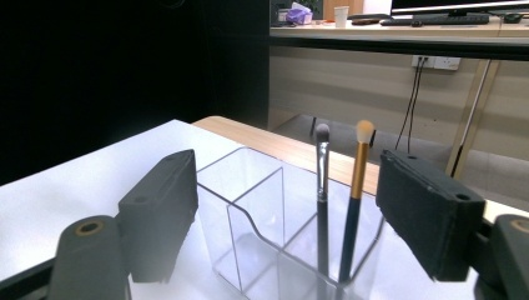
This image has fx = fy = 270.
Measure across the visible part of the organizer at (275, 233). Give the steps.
Real size ≈ 13.0 cm
Edges: (202, 223), (382, 223)
Size in pixels = 382 - 202 = 180 px
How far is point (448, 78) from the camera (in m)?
1.137
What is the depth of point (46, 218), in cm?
32.1
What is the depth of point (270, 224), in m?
0.224
